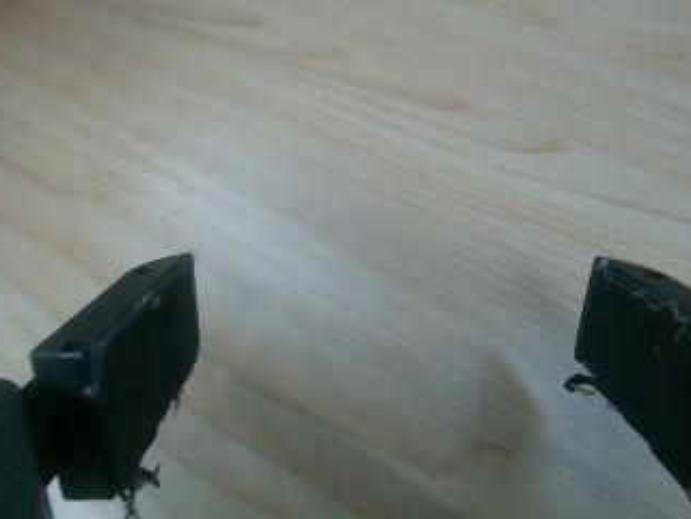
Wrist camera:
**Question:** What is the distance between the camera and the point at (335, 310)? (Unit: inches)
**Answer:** ~4.8 in

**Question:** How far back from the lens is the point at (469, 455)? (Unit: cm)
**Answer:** ~10.7 cm

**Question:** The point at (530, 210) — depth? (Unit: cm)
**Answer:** ~14.0 cm

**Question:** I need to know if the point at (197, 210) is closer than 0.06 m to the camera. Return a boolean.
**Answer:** False

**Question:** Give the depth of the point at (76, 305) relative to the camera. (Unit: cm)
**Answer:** ~12.1 cm

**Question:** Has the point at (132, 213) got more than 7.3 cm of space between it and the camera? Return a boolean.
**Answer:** True

